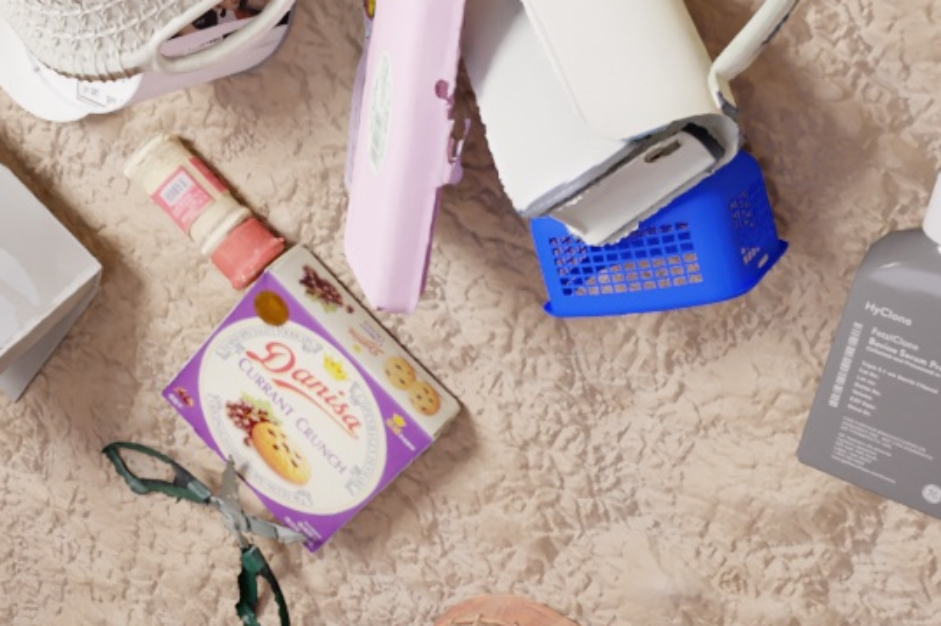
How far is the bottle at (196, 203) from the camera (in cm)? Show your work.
Edges: (144, 144), (264, 269)
True size ≈ 10.7 cm
Apparent size = sqrt((264 - 144)^2 + (269 - 144)^2) = 173 px
Focal length ≈ 1600 px
Distance from the camera = focal length * true size / apparent size = 1600 * 10.7 / 173 = 99.0 cm
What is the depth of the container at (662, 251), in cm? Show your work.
Edges: (545, 289), (772, 211)
True size ≈ 12.1 cm
Apparent size = sqrt((772 - 545)^2 + (289 - 211)^2) = 240 px
Distance from the camera = focal length * true size / apparent size = 1600 * 12.1 / 240 = 80.7 cm
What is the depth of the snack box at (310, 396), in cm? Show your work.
Edges: (224, 318), (388, 486)
True size ≈ 14.7 cm
Apparent size = sqrt((388 - 224)^2 + (486 - 318)^2) = 235 px
Distance from the camera = focal length * true size / apparent size = 1600 * 14.7 / 235 = 100.1 cm
